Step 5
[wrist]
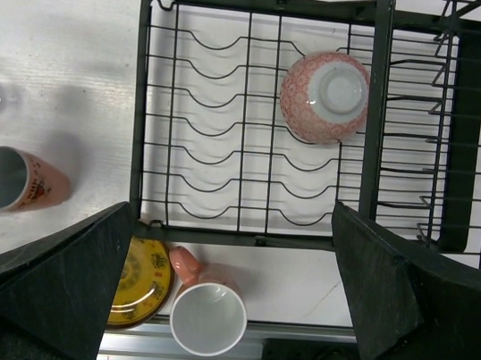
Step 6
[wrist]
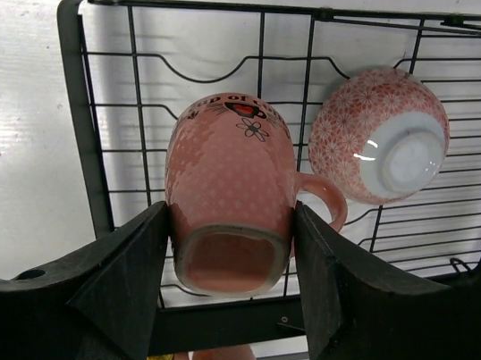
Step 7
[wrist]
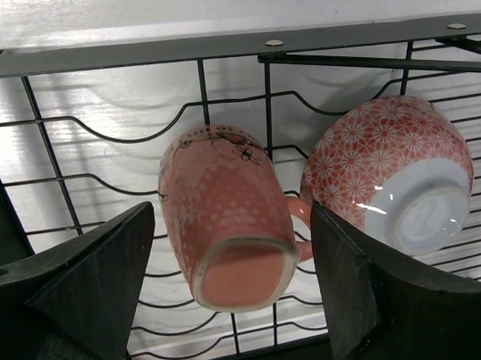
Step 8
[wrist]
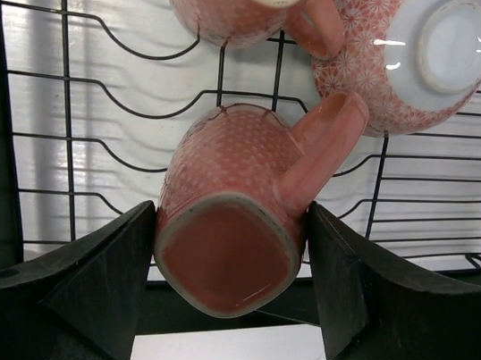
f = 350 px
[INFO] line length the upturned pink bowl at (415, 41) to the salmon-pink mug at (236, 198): 139 millimetres
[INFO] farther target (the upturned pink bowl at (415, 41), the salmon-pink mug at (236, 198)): the upturned pink bowl
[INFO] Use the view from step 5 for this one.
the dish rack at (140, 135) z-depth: 416 millimetres
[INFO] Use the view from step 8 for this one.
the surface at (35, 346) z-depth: 66 millimetres
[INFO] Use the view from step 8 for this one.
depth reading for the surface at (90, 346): 87 millimetres
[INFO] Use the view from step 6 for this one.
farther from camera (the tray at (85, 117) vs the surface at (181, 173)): the tray at (85, 117)
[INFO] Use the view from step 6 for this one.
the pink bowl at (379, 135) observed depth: 247 millimetres
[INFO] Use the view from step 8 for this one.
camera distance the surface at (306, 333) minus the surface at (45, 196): 101 millimetres
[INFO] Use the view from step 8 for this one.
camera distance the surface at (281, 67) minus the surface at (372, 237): -58 millimetres
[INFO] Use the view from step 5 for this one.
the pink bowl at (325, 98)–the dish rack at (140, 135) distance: 218 millimetres
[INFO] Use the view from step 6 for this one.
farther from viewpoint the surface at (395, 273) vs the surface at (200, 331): the surface at (200, 331)
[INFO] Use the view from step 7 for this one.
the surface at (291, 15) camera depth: 206 millimetres
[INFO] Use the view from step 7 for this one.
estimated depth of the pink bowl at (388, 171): 190 millimetres
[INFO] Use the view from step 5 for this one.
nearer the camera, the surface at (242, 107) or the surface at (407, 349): the surface at (407, 349)
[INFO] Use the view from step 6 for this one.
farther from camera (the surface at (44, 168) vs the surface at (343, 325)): the surface at (44, 168)
